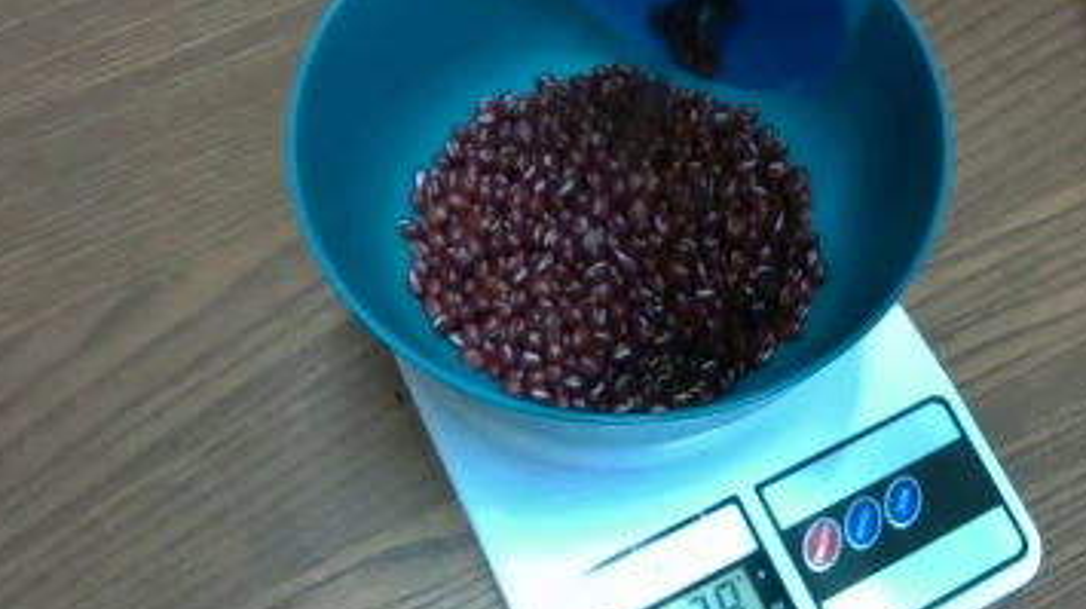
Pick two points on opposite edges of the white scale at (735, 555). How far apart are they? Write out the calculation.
True size ≈ 15.1 cm
Opposite edges: (502, 591), (953, 385)
Size in pixels = √((953 - 502)² + (591 - 385)²) = 496 px
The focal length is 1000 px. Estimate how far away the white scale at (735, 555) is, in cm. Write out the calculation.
Distance = focal length · true size / size in pixels = 1000 · 15.1 / 496 = 30.4 cm
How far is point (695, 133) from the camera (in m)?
0.302
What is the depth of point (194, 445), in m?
0.316
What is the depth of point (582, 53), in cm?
32.0
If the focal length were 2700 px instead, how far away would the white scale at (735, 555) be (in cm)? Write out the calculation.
Distance = focal length · true size / size in pixels = 2700 · 15.1 / 496 = 82.2 cm
